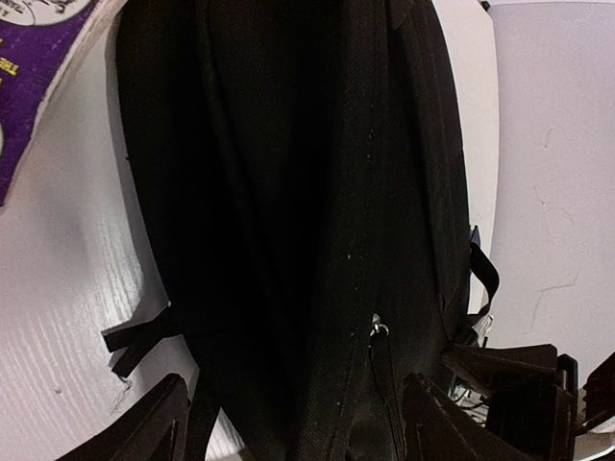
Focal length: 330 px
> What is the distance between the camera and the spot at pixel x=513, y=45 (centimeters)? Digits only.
52.7
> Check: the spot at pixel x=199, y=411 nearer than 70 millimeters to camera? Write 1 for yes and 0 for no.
0
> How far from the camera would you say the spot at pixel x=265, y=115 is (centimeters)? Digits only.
10.5
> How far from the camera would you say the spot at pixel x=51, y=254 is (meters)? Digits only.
0.107
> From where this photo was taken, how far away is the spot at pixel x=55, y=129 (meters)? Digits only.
0.100
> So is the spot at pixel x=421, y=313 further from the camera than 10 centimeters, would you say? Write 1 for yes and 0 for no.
1
